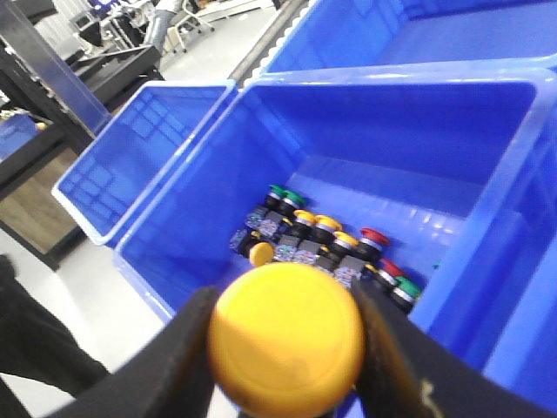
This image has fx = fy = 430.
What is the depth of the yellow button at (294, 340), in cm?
9.4
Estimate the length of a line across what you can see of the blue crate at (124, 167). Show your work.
Physical span ≈ 31.7 cm
Opposite edges: (78, 224), (191, 84)
Apparent span = √((191 - 78)² + (224 - 84)²) = 180 px
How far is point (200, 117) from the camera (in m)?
0.897
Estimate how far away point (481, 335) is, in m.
0.283
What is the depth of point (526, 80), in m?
0.327
